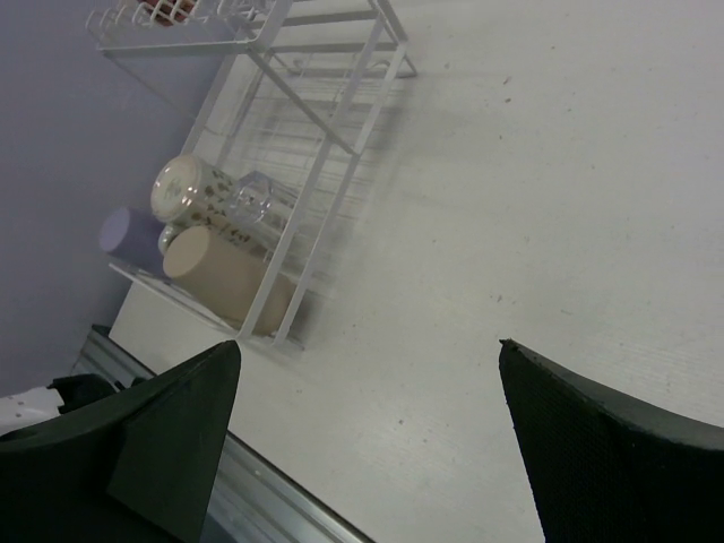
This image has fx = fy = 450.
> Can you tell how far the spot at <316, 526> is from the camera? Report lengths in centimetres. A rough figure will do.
Approx. 46 centimetres
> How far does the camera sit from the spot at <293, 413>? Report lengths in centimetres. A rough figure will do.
Approx. 52 centimetres
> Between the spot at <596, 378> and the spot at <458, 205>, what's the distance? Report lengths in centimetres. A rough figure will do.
Approx. 22 centimetres
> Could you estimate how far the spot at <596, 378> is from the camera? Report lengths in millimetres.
Approx. 373 millimetres
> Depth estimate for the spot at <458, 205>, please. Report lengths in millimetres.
Approx. 490 millimetres
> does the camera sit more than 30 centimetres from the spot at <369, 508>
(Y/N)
Y
